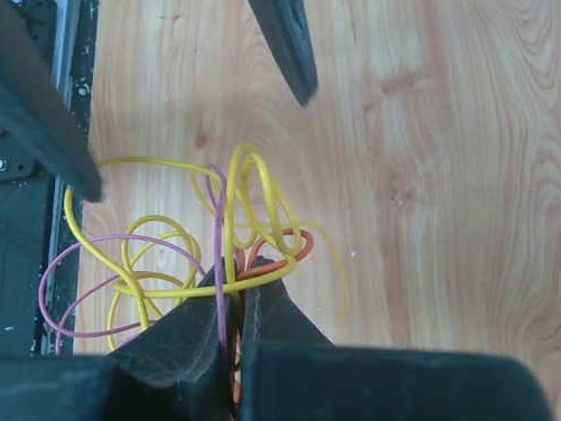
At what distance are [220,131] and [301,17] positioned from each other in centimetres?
30.2

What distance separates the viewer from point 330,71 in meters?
0.398

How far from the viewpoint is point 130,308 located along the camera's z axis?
1.277ft

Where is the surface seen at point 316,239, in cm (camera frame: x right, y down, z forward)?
(2.7, 2.2, 36.6)

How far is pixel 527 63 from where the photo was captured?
1.181 feet

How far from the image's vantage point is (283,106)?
401 millimetres

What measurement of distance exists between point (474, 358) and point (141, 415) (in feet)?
0.101

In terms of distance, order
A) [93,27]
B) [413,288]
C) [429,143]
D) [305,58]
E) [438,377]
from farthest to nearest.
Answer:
[93,27] → [429,143] → [413,288] → [305,58] → [438,377]

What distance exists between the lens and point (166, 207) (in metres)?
0.405

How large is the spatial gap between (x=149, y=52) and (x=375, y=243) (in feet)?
0.912

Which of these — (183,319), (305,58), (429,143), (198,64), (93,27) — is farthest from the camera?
(93,27)

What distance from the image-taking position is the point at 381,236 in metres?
0.355

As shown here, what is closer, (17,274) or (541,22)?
(541,22)

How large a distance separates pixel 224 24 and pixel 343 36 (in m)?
0.111

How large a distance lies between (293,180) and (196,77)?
13.7cm

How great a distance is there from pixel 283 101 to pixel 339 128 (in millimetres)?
54

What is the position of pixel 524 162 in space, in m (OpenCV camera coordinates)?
(0.171, -0.033, 0.343)

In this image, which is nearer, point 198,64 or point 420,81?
point 420,81

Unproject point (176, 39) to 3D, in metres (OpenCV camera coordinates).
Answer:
(-0.098, -0.160, 0.446)

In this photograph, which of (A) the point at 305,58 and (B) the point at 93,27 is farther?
(B) the point at 93,27

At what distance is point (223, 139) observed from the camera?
1.338 ft

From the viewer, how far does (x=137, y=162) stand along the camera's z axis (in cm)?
42.3

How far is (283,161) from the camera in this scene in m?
0.389
